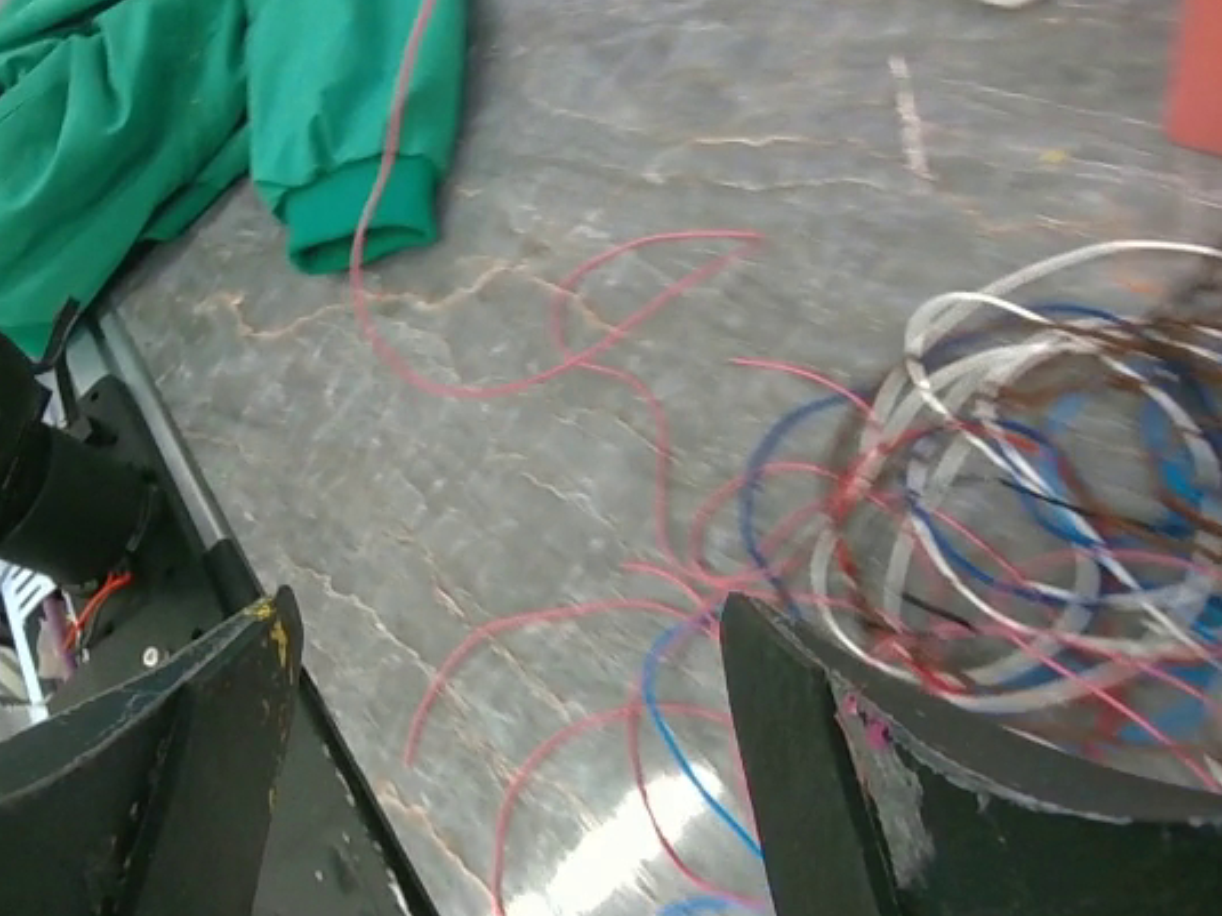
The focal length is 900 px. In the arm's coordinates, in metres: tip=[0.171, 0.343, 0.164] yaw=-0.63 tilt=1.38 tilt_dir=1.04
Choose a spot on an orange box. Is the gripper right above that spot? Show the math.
Orange box: at (1216, 65)
Where the gripper would land: (734, 772)
Gap right in the picture: about 0.168 m
Gap up in the picture: about 0.170 m
Picture right, in the arm's axes = (cos(yaw), sin(yaw)) = (cos(-0.63), sin(-0.63)) = (0.808, -0.589)
Picture up, in the arm's axes = (-sin(yaw), cos(yaw)) = (0.589, 0.808)
Move = gap right * picture right + gap up * picture up = 0.168 * (0.808, -0.589) + 0.170 * (0.589, 0.808) = (0.236, 0.038) m
Goal = tip + move = (0.171, 0.343) + (0.236, 0.038) = (0.407, 0.381) m
Length of the move = sqrt(0.236^2 + 0.038^2) = 0.239 m
Lined up (within 0.02 m)? 0.239 >= 0.02, so no
